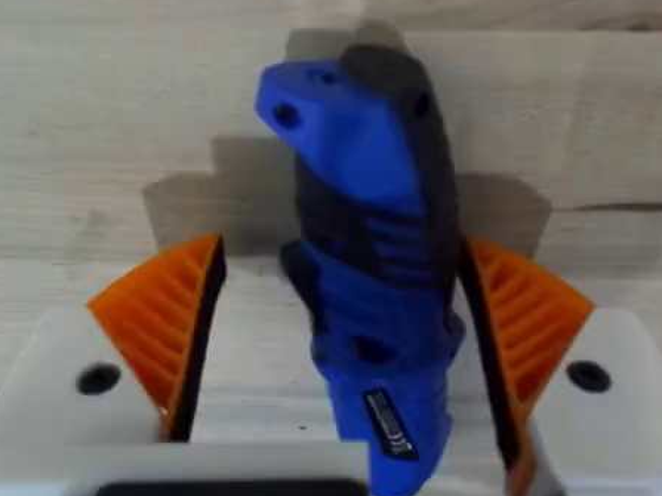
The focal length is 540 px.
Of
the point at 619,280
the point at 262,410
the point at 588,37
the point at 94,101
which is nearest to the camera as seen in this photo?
the point at 588,37

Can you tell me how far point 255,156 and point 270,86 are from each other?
0.093 feet

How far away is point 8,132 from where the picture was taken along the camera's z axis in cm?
18.2

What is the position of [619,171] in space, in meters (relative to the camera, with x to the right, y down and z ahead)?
(0.096, -0.026, 0.180)

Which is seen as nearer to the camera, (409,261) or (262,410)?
(409,261)

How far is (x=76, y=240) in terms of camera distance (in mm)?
212

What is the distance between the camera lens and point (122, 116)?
0.177 metres

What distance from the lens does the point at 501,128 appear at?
172 millimetres

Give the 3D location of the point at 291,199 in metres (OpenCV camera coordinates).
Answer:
(-0.014, -0.018, 0.195)

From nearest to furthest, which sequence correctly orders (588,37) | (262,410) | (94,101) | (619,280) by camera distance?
(588,37) → (94,101) → (619,280) → (262,410)

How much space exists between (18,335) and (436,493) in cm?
24.8

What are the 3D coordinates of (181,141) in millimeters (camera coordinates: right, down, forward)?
(-50, -36, 181)

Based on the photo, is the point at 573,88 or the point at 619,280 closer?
the point at 573,88

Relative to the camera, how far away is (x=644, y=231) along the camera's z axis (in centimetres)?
19.6

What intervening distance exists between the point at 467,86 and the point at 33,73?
0.442 feet

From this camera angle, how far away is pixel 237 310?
234 mm

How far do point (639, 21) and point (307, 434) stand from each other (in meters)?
0.240

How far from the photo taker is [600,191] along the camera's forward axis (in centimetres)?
18.6

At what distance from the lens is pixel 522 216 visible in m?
0.194

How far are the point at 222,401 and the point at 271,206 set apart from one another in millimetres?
129

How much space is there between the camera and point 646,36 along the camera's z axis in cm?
15.2

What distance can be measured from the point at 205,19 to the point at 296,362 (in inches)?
6.17
